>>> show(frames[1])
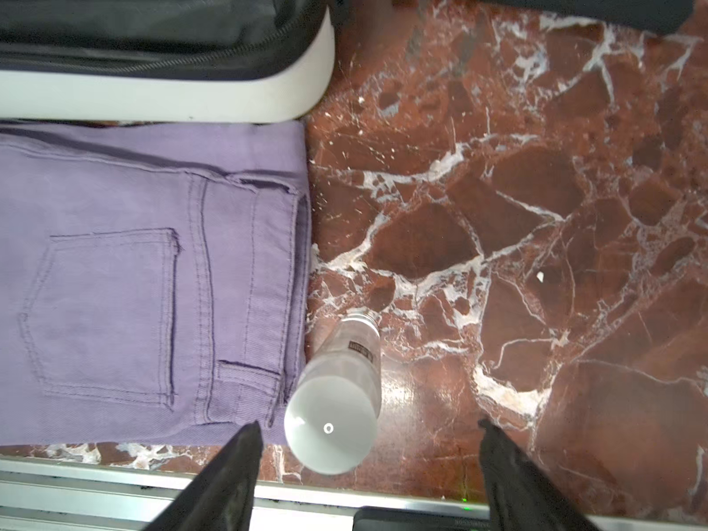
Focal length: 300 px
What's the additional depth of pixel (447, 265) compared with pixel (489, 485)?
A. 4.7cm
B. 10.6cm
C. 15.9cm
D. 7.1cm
C. 15.9cm

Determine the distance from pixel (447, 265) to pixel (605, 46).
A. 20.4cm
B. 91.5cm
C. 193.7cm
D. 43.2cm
A. 20.4cm

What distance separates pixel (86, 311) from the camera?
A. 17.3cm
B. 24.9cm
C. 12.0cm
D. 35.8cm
B. 24.9cm

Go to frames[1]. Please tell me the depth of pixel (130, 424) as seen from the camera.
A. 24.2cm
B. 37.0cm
A. 24.2cm

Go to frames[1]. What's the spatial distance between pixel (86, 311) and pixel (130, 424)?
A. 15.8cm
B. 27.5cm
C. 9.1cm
C. 9.1cm

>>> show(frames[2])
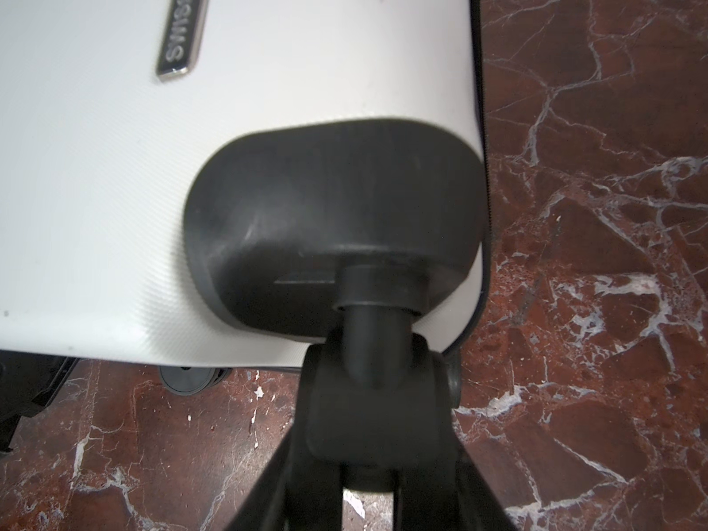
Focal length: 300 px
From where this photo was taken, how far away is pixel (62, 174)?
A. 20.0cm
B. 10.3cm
B. 10.3cm

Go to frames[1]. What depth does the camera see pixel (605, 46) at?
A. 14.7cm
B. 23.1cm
B. 23.1cm

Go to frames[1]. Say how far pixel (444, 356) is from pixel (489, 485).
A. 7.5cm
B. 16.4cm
B. 16.4cm

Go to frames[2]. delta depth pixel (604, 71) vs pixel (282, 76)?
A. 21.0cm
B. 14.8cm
A. 21.0cm

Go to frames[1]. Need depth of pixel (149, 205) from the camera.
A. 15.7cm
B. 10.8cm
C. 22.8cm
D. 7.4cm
C. 22.8cm

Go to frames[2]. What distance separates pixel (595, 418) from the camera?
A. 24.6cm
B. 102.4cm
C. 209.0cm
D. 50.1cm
A. 24.6cm

